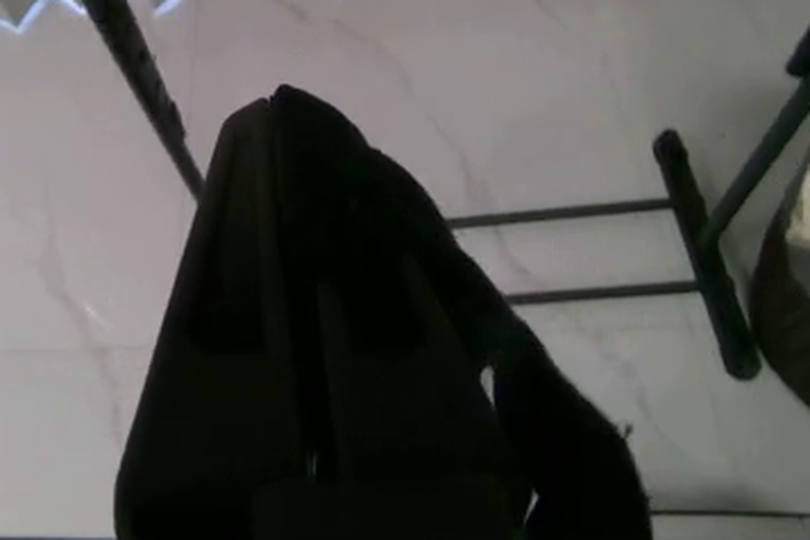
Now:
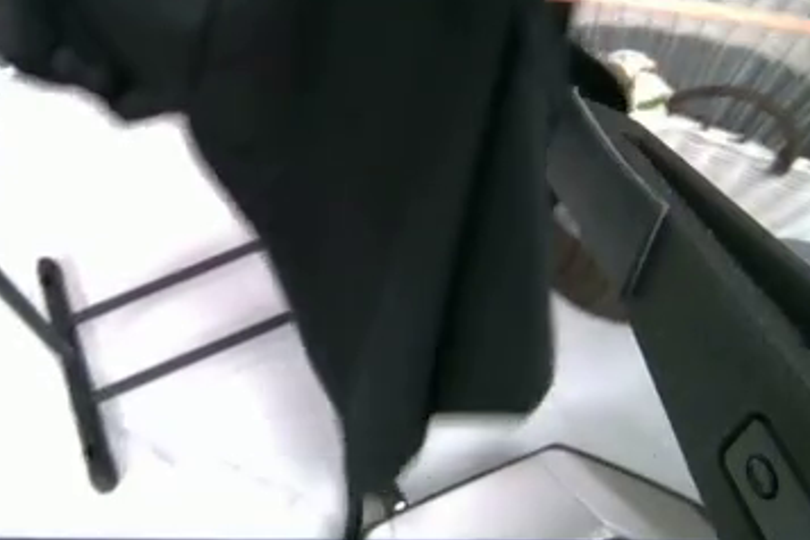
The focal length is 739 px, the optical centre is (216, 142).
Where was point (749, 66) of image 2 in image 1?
out of view
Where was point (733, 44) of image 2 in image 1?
out of view
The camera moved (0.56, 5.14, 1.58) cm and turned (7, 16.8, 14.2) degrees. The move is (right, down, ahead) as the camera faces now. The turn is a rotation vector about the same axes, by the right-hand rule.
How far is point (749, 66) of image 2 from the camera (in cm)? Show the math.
Match in image 1: out of view, so can't triangulate
Depth ≈ 102.4 cm
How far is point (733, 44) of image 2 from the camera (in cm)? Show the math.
Match in image 1: out of view, so can't triangulate
Depth ≈ 101.9 cm
